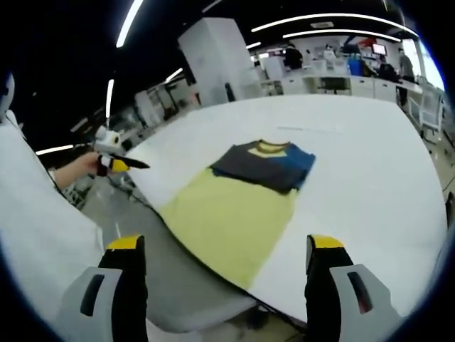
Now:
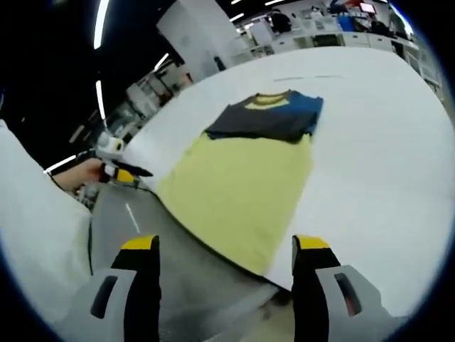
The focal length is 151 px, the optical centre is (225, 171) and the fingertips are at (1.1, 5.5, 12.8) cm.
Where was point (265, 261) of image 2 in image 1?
[248, 280]
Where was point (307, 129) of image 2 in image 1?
[296, 184]
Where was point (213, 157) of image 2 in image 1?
[214, 195]
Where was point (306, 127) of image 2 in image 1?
[295, 182]
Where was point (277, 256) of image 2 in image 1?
[256, 279]
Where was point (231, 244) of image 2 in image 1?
[223, 265]
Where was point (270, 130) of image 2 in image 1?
[266, 180]
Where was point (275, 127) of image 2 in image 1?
[270, 177]
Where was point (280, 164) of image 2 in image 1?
[269, 211]
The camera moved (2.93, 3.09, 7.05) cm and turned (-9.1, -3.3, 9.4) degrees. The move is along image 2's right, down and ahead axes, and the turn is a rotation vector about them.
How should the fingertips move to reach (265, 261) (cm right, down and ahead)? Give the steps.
Same point in image 1: (248, 280)
Lens distortion: too large to triangulate
Depth by eye ~ 16.0 cm
Right of the camera ~ 5.1 cm
Down from the camera ~ 11.3 cm
From the fingertips = (right, down, depth) - fingertips = (5.1, 11.3, 16.0) - (1.1, 5.5, 12.8) = (4.0, 5.8, 3.2) cm
Between the fingers? no
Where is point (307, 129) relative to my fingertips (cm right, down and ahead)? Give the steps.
Same point in image 1: (296, 184)
Lens distortion: too large to triangulate
Depth by eye ~ 24.5 cm
Right of the camera ~ 15.4 cm
Down from the camera ~ -7.9 cm
From the fingertips = (right, down, depth) - fingertips = (15.4, -7.9, 24.5) - (1.1, 5.5, 12.8) = (14.3, -13.4, 11.7) cm
Between the fingers? no
